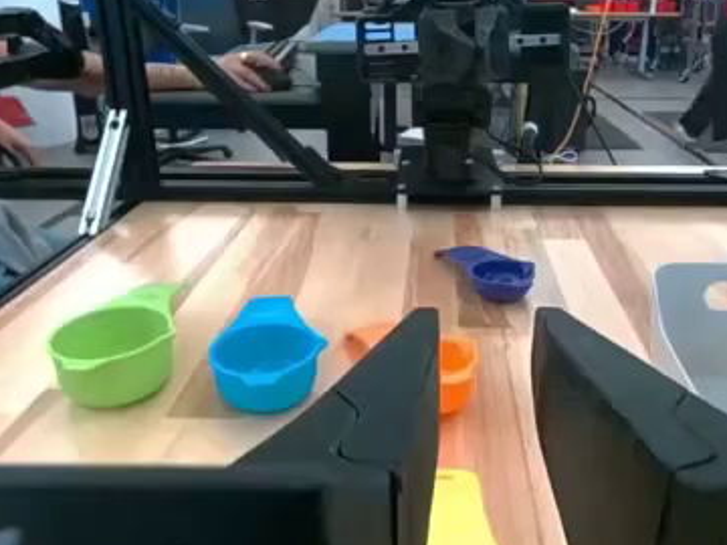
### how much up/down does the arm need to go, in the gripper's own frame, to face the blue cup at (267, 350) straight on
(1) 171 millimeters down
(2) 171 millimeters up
(1) 171 millimeters down

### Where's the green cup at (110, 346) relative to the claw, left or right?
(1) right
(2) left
(2) left

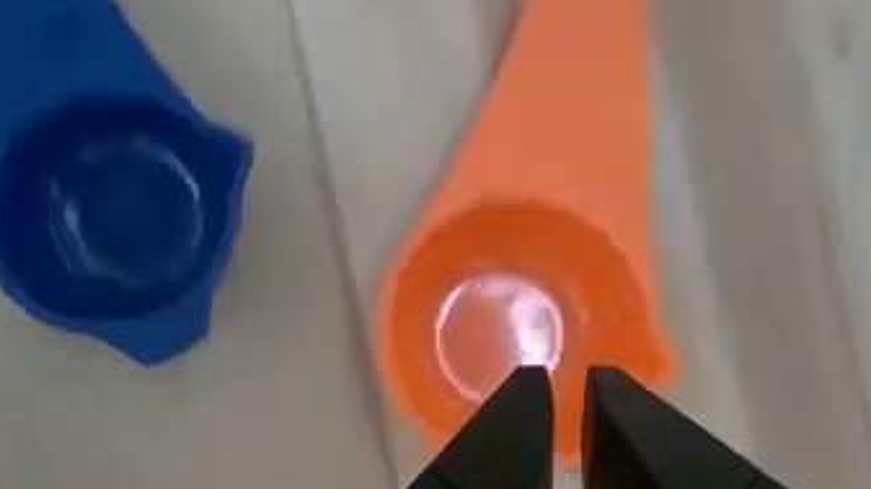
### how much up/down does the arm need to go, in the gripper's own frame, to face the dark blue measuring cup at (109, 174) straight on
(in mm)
8 millimeters up

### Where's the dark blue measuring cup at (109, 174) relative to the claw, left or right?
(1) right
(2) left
(2) left

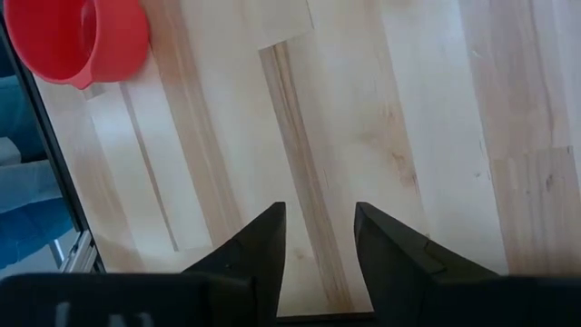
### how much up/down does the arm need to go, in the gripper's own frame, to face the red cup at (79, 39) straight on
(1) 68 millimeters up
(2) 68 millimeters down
(1) 68 millimeters up

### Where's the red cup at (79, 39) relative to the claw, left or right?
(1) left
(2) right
(1) left

